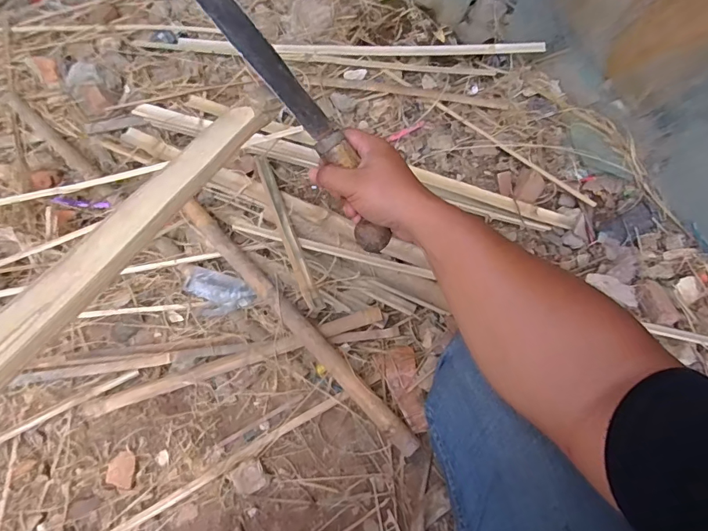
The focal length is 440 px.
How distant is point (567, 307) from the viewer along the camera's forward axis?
326 millimetres

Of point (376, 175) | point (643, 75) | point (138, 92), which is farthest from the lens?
point (138, 92)

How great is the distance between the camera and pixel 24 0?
44.97 inches

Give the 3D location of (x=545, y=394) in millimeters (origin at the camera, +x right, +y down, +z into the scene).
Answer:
(144, 97, 321)

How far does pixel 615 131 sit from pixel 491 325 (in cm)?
87.8

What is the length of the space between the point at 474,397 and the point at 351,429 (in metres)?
0.418

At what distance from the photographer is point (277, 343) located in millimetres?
793

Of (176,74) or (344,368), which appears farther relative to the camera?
(176,74)

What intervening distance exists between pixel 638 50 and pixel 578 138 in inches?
8.03

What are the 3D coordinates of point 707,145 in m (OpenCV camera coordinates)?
(0.733, -0.249, 0.875)

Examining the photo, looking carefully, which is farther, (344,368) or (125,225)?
(344,368)

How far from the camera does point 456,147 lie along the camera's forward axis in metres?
0.998

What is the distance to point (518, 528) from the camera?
0.371 m

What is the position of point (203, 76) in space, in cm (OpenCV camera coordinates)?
(-36.3, -45.8, 108.3)

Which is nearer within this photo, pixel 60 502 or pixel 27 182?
pixel 60 502

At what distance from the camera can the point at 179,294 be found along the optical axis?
2.823ft

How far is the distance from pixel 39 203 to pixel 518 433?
100.3 cm

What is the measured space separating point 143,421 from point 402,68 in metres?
0.958

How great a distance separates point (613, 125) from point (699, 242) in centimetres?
32.6

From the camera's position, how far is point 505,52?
1053 mm

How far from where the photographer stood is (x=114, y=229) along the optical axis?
293 mm

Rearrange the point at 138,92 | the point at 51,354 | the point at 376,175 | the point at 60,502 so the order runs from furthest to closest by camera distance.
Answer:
the point at 138,92, the point at 51,354, the point at 60,502, the point at 376,175

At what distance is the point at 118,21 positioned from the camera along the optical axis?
1.139 meters
